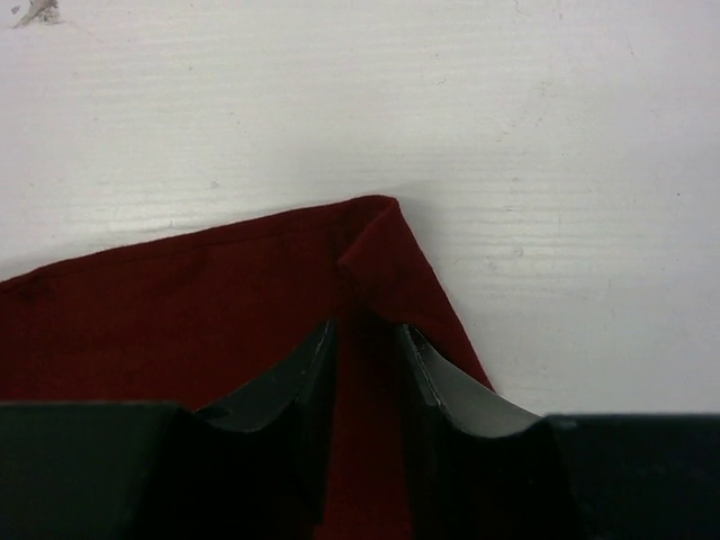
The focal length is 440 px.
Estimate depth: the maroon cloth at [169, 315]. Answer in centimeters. 16.9
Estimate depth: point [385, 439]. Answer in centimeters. 16.8
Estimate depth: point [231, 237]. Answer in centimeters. 16.3
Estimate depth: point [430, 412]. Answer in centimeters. 7.4
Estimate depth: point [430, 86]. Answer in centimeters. 15.4
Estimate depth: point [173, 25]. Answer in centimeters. 16.0
